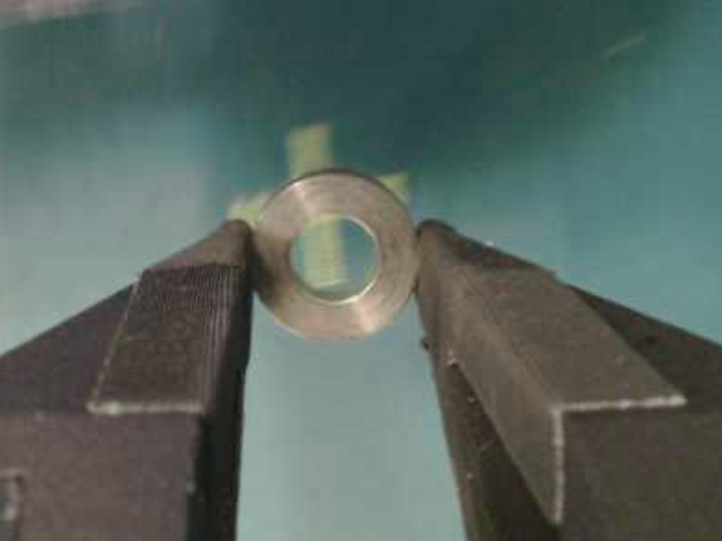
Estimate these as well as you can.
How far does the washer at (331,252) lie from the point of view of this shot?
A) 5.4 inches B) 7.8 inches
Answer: B)
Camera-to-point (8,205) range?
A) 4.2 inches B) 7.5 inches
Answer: B)
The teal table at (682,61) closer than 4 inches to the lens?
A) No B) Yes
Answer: A)
